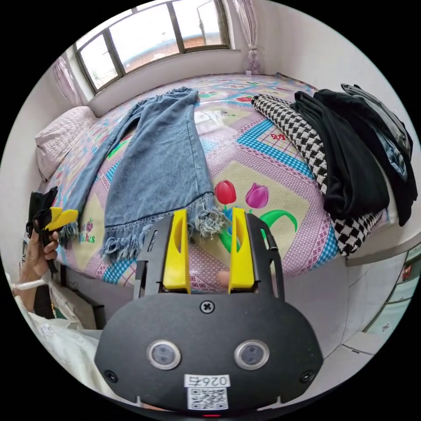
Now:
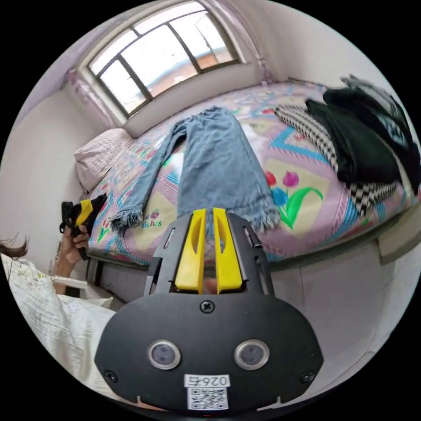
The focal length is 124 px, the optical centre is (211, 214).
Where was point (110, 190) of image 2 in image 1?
[61, 182]
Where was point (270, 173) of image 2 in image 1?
[229, 182]
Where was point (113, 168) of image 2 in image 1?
[71, 152]
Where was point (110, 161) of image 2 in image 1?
[69, 144]
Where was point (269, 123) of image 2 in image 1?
[242, 112]
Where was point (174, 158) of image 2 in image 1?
[121, 146]
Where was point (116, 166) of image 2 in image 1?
[73, 150]
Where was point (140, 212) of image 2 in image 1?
[74, 222]
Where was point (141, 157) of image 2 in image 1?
[94, 142]
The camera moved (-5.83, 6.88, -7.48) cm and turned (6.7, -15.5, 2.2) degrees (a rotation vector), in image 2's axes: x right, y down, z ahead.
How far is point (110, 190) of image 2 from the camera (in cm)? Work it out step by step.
Same point in image 1: (61, 182)
Lens distortion: too large to triangulate
Estimated depth ≈ 73.5 cm
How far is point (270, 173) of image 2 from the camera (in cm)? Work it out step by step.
Same point in image 1: (229, 182)
Lens distortion: too large to triangulate
Estimated depth ≈ 27.8 cm
